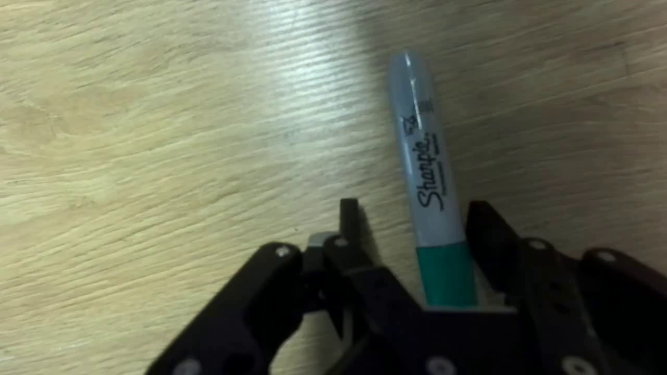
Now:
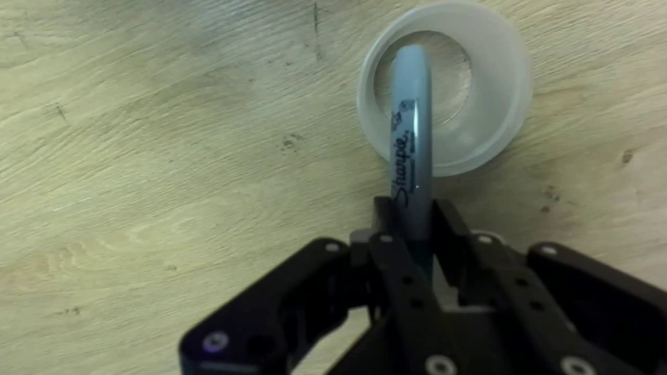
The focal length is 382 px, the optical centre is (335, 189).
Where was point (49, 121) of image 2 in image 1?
[273, 147]
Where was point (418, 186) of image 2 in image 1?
moved
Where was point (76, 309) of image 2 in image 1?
out of view
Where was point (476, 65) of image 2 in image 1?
out of view
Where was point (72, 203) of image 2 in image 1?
hidden
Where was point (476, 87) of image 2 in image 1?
out of view
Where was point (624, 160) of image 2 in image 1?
out of view
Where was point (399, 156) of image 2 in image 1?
moved
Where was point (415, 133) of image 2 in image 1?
moved
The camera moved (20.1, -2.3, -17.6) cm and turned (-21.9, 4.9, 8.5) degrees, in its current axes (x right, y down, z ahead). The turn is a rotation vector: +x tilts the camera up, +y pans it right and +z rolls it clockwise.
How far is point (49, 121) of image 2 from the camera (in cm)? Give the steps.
Match in image 1: (273, 147)
Lens distortion: small
Without the rotation = (273, 147) rotated by (21.9, -4.9, -8.5) degrees = (210, -3)
Parallax in x = 210 - 49 = 161 px
Pixels from centre = 210 - 335 = -125 px
Depth = (focal length · move right - pixels from centre · move ahead) / parallax = (382 · 20.1 - (-125) · (-17.6)) / 161 = (7678.2 - 2200) / 161 = 5478.2 / 161 = 34.0 cm
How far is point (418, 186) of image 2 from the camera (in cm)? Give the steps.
Match in image 1: it moved, so can't triangulate
Depth by eye ≈ 16.0 cm
